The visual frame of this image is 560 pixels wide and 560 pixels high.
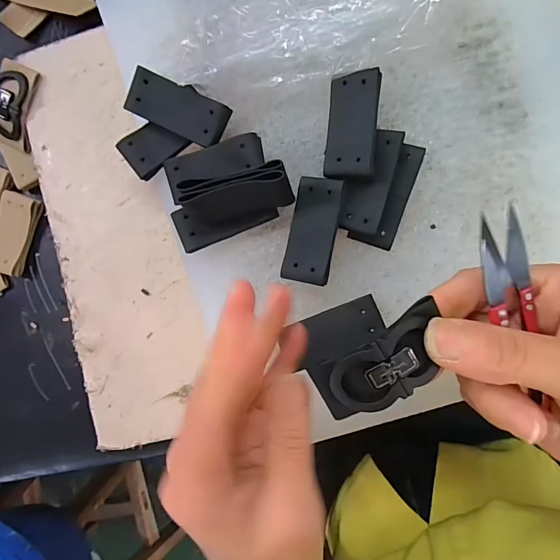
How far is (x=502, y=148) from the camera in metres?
0.22

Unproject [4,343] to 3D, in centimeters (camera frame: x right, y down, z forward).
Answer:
(-22.3, 5.2, 31.1)

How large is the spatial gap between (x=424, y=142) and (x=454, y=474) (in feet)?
0.81

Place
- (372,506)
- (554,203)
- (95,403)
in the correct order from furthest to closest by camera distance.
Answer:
(372,506) > (95,403) > (554,203)

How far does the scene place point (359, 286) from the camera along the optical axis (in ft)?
0.76

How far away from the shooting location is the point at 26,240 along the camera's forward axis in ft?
0.99

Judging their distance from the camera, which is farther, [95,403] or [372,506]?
[372,506]

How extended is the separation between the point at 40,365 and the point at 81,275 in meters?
0.10

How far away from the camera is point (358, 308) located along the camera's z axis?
222 mm

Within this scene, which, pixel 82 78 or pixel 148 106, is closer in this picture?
pixel 148 106

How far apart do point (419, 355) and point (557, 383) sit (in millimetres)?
44

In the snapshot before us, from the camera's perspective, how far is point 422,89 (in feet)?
0.74

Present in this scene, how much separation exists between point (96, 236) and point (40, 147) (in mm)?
81

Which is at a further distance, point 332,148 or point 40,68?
point 40,68

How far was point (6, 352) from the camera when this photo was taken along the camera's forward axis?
31.1 cm

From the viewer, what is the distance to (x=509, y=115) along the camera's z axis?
219 millimetres

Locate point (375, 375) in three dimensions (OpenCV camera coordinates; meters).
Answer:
(0.036, 0.036, 0.144)

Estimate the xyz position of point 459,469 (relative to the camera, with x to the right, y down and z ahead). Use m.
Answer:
(0.140, 0.148, 0.300)

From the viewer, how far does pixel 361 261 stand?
0.760 ft

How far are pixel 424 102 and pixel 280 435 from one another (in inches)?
7.93

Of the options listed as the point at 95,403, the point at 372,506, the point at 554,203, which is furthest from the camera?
the point at 372,506

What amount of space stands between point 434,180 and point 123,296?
0.712ft

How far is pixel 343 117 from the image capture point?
8.64 inches
